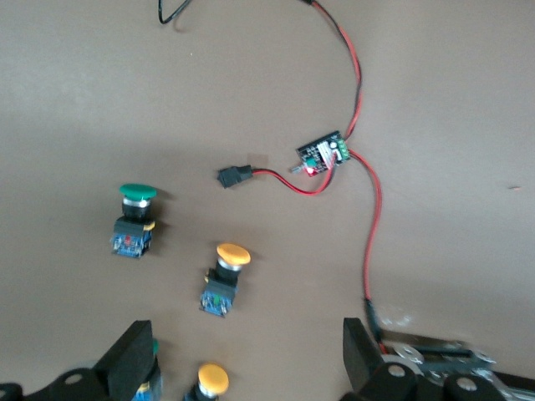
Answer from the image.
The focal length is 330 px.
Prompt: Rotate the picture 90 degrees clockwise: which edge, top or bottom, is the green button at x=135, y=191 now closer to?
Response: Top

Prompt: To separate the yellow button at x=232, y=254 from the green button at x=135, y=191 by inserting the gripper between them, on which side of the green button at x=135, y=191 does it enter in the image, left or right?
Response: Right

